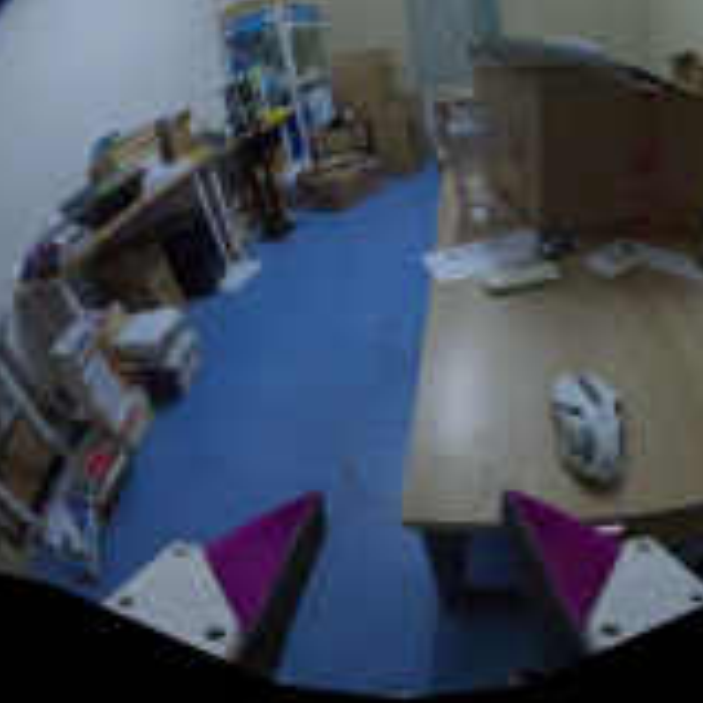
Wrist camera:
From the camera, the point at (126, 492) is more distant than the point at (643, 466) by 97.4 centimeters.
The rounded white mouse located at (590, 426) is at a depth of 29.0 centimeters.
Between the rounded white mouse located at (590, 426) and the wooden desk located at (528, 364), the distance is 13.0 centimeters.
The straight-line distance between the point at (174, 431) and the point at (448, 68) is 368.9 centimeters.
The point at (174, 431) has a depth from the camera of 145.3 centimeters.
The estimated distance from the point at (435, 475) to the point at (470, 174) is 55.0 centimeters.
